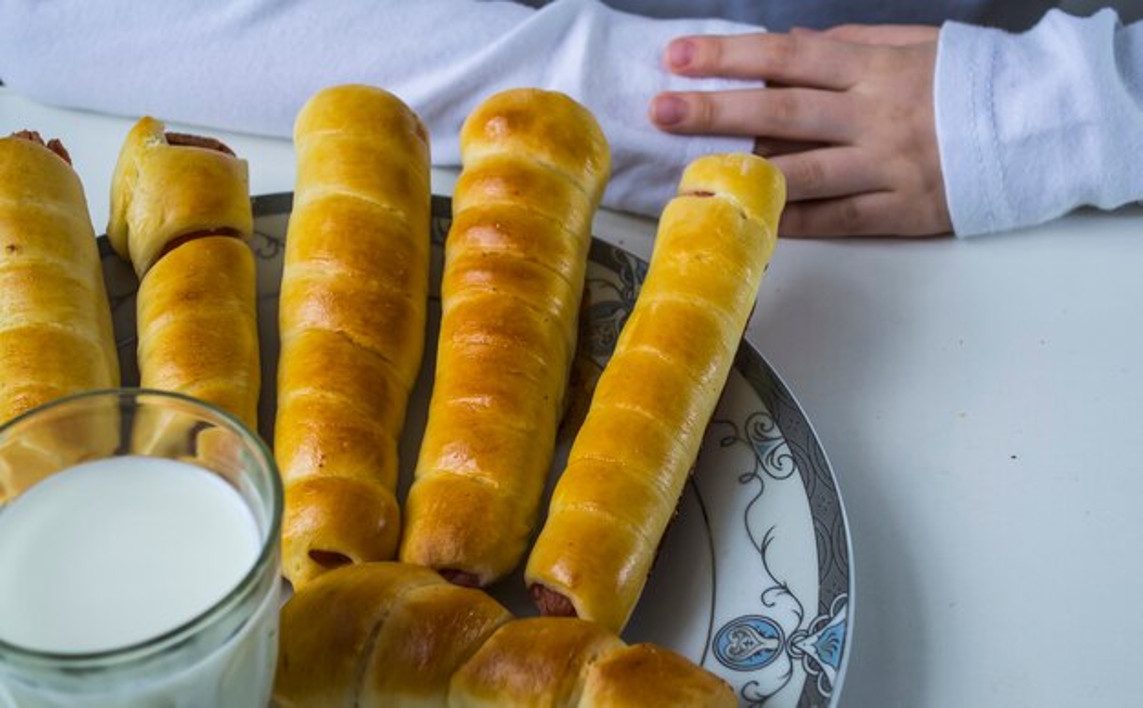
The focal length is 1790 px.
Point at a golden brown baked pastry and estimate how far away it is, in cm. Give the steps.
Position in the image: (351, 323)
Edge pixels: (333, 564), (366, 86)
Size in pixels = √((366 − 333)² + (564 − 86)²) = 479 px
True size ≈ 13.0 cm
Depth = focal length × true size / size in pixels = 1790 × 13.0 / 479 = 48.6 cm
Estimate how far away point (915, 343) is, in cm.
53.1
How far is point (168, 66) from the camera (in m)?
0.59
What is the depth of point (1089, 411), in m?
0.51
